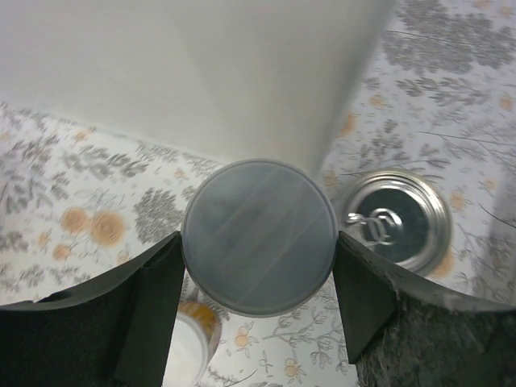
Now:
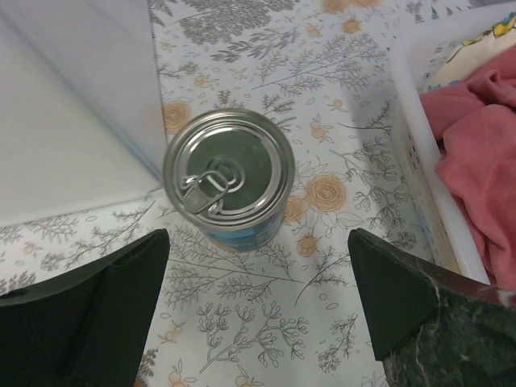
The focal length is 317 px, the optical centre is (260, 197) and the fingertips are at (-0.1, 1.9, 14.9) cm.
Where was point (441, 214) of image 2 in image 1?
out of view
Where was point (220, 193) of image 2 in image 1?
[374, 241]
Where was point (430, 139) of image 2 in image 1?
out of view
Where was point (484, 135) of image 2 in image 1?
out of view
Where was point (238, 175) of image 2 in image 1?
[394, 233]
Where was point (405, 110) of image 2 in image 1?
out of view
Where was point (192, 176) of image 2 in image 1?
[358, 214]
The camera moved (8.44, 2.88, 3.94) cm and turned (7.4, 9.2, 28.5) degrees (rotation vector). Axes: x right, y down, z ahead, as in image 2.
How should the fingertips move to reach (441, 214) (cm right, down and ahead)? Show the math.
In image 1: out of view, so can't triangulate
Depth by eye: about 20.1 cm
Right of the camera = (x - centre x) * depth / focal length = (441 - 260) * 20.1 / 317 = 11.5 cm
Down from the camera = (y - centre y) * depth / focal length = (214 - 197) * 20.1 / 317 = 1.1 cm
From the fingertips = (right, down, depth) - fingertips = (11.5, 1.1, 20.1) - (-0.1, 1.9, 14.9) = (11.6, -0.8, 5.2) cm
Would the fingertips close on that exact spot? no
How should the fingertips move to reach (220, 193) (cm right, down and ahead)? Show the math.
In image 1: (374, 241)
Lens distortion: small
With the camera's turn undone = (374, 241) rotated by (-7.4, -9.2, -28.5) degrees = (339, 233)
Disparity in x = 339 - 220 = 119 px
Pixels from centre = 339 - 260 = 79 px
Depth = (focal length * move right - pixels from centre * move ahead) / disparity = (317 * 8.44 - 79 * 3.94) / 119 = (2675.48 - 311.26) / 119 = 2364.22 / 119 = 19.9 cm
Right of the camera = (x - centre x) * depth / focal length = (220 - 260) * 19.9 / 317 = -2.5 cm
Down from the camera = (y - centre y) * depth / focal length = (193 - 197) * 19.9 / 317 = -0.3 cm
From the fingertips = (right, down, depth) - fingertips = (-2.5, -0.3, 19.9) - (-0.1, 1.9, 14.9) = (-2.4, -2.2, 5.0) cm
Would the fingertips close on that exact spot? no
